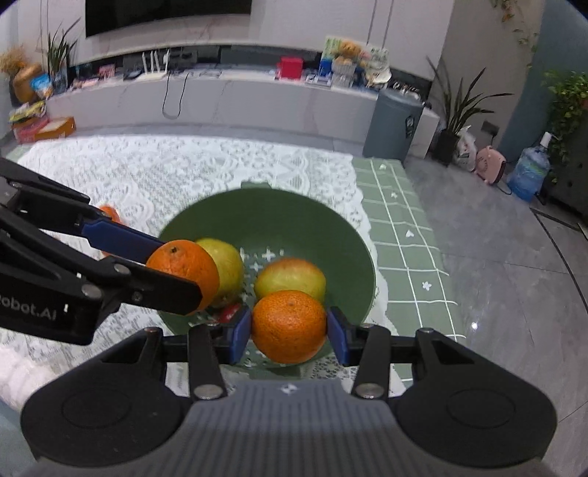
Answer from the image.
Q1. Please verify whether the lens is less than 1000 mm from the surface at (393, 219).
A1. yes

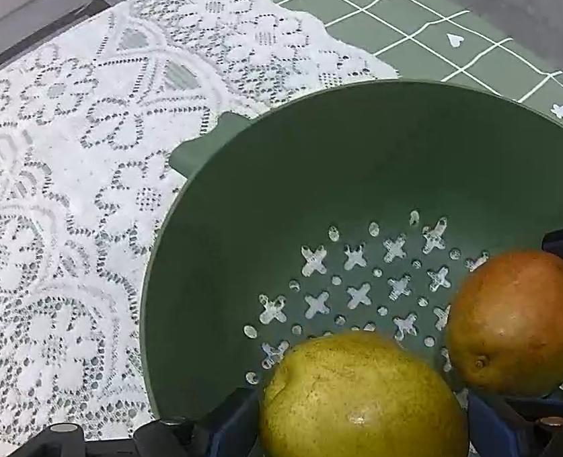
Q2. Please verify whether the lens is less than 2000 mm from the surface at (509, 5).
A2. yes

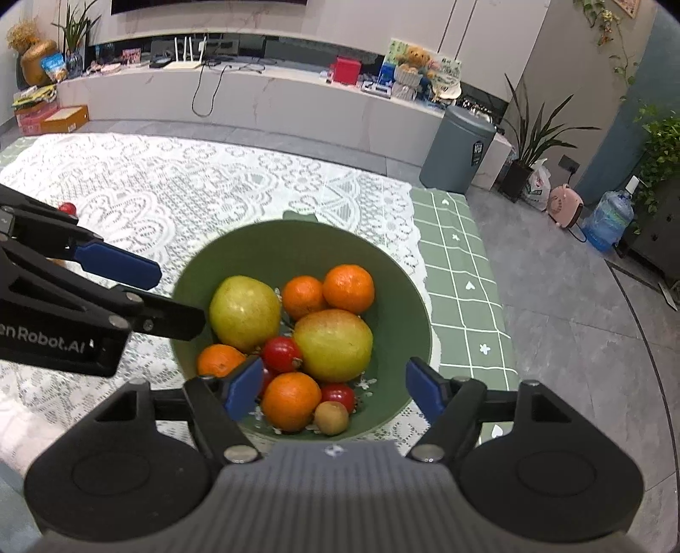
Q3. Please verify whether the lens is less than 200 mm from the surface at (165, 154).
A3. no

